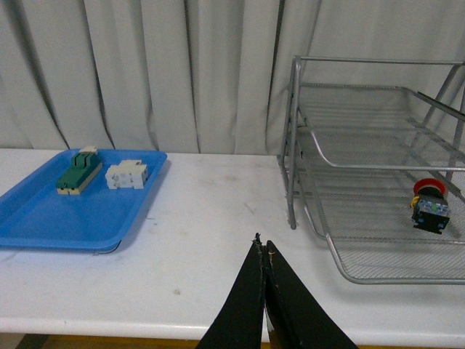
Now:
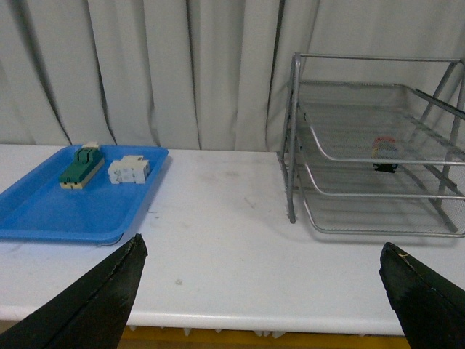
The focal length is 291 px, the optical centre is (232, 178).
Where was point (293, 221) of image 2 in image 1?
[293, 227]
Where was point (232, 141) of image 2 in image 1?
[232, 144]
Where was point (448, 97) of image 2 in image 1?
[450, 101]
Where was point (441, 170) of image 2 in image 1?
[444, 175]
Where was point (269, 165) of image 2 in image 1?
[269, 169]
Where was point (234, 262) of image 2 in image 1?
[234, 270]
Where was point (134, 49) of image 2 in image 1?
[132, 53]
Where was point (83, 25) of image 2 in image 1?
[81, 28]
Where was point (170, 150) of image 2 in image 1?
[169, 154]
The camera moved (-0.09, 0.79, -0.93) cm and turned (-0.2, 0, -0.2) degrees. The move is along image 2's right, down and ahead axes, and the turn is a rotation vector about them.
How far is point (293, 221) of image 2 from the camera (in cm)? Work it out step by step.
In image 1: (293, 227)
Lens distortion: small
With the camera's turn undone = (293, 227) rotated by (0.2, 0, 0.2) degrees = (293, 226)
Disparity in y = 226 - 221 = 5 px, too small to triangulate
Depth ≈ 51.5 cm
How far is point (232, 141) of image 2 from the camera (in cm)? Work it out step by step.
In image 1: (232, 144)
Lens distortion: small
With the camera's turn undone = (232, 144) rotated by (0.2, 0, 0.2) degrees = (232, 143)
Disparity in y = 143 - 141 = 2 px, too small to triangulate
Depth ≈ 74.8 cm
